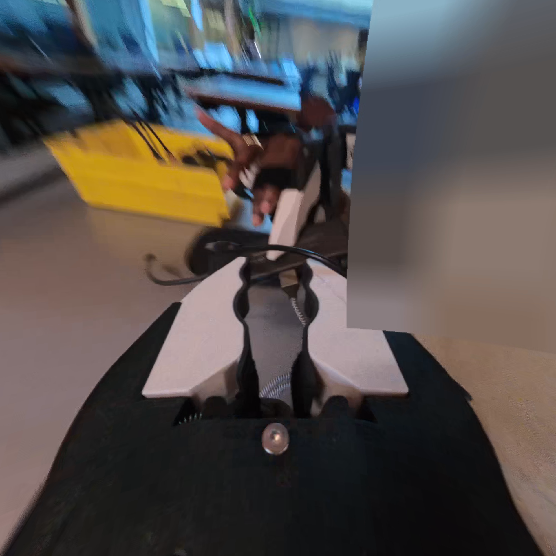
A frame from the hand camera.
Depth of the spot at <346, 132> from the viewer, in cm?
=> 22.9
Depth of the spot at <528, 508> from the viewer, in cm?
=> 11.6
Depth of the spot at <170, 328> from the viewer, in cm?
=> 8.2
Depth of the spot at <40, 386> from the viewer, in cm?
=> 21.3
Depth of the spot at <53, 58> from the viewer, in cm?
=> 182.4
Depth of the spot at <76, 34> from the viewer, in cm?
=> 294.7
